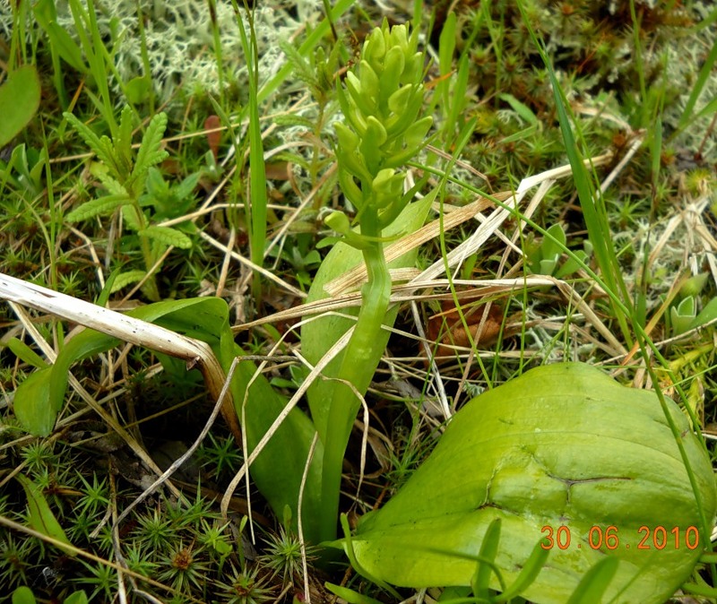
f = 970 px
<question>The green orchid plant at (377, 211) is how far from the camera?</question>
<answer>Approximately 252 millimeters.</answer>
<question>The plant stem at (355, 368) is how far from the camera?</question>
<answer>Approximately 266 millimeters.</answer>
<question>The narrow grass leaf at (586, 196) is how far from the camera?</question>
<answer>Approximately 292 millimeters.</answer>
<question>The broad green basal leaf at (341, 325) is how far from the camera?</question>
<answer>Approximately 293 millimeters.</answer>
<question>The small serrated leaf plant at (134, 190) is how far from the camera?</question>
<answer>Approximately 312 millimeters.</answer>
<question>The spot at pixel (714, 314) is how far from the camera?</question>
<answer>Approximately 327 millimeters.</answer>
